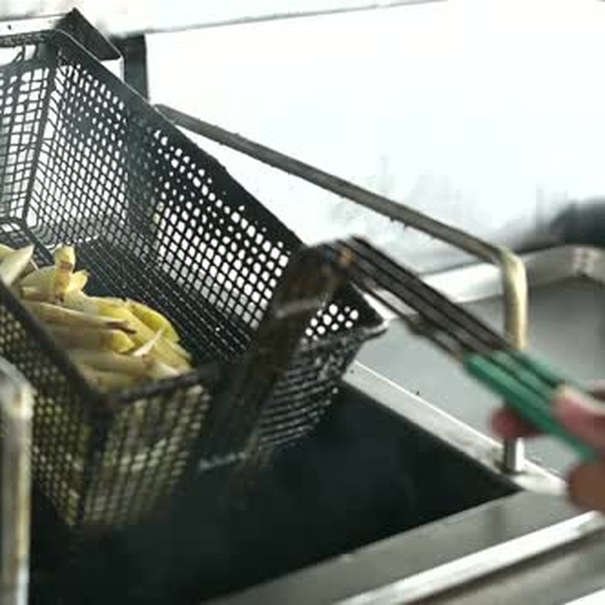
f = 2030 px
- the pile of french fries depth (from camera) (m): 1.155
